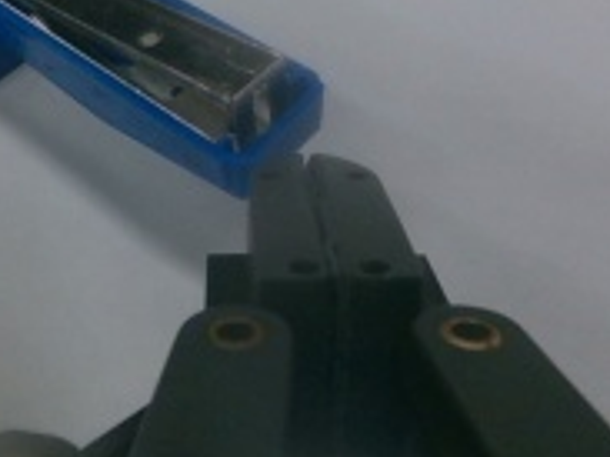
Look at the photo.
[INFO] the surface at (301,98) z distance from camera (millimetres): 110
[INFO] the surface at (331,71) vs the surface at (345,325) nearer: surface at (345,325)
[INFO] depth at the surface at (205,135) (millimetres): 120
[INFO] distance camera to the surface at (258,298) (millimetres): 79
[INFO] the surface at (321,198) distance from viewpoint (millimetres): 97
